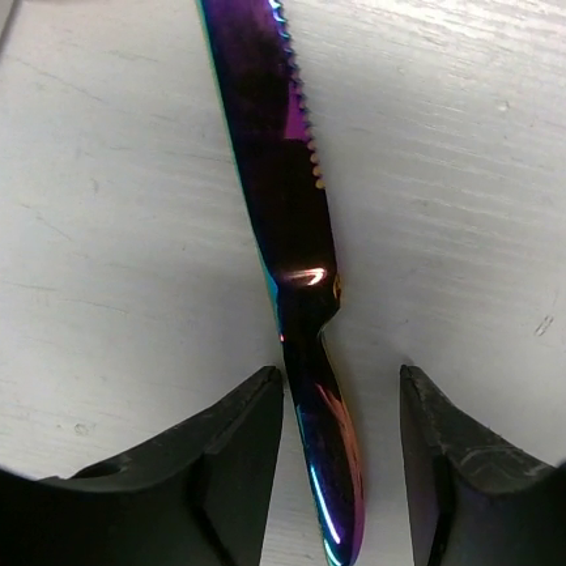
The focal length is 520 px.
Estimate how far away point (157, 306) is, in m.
0.14
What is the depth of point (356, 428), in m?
0.16
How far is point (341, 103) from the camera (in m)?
0.12
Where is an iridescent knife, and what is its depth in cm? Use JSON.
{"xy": [255, 68], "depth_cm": 11.0}
